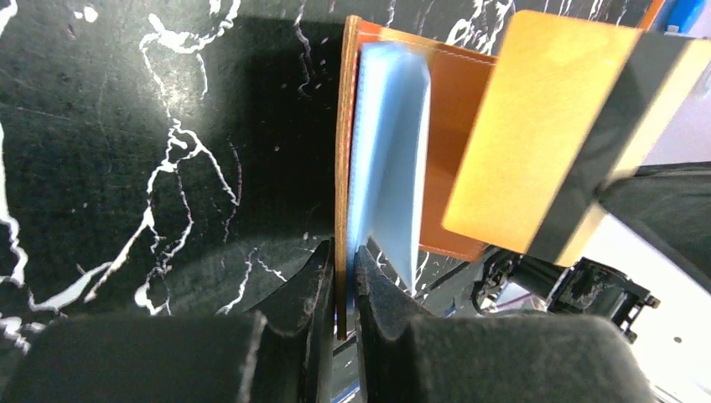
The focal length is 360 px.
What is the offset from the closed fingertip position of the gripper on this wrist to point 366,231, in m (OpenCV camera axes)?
(0.009, -0.008, -0.013)

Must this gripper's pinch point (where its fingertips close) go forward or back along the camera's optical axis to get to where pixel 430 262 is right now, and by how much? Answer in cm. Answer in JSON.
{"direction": "forward", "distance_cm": 15.5}

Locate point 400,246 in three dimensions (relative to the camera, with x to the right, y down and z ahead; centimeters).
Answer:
(1.9, 1.5, 13.5)

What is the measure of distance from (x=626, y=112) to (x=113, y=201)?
16.0 cm

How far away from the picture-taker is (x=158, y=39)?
9.9 cm

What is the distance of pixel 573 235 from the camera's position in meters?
0.136

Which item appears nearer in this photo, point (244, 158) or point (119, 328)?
point (119, 328)

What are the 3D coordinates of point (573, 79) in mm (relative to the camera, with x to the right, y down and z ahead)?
(68, -38, 109)

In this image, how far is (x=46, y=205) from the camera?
9.8 centimetres

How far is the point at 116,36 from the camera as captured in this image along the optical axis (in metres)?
0.092

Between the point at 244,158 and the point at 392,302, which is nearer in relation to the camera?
the point at 392,302

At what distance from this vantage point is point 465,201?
0.468ft

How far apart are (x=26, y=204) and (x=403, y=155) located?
110 mm

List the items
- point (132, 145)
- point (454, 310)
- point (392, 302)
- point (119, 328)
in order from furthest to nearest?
point (454, 310), point (132, 145), point (392, 302), point (119, 328)

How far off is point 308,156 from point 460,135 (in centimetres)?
6.6

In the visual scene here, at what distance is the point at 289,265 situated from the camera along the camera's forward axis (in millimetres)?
182

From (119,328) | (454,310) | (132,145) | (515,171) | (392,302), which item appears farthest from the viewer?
(454,310)

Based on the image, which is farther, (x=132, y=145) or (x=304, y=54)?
(x=304, y=54)

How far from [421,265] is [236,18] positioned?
0.232 metres

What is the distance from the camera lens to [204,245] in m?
0.141

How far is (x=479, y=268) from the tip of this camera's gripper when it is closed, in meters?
0.321

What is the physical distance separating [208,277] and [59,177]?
0.067 m

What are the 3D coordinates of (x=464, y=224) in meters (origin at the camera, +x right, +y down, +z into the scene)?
(0.047, 0.008, 0.147)

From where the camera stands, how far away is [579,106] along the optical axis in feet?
0.369

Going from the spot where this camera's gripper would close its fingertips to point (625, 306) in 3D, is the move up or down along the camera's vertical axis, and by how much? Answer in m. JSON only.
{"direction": "down", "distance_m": 0.094}

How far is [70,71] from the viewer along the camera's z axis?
89 mm

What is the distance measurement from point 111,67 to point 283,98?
5.6 cm
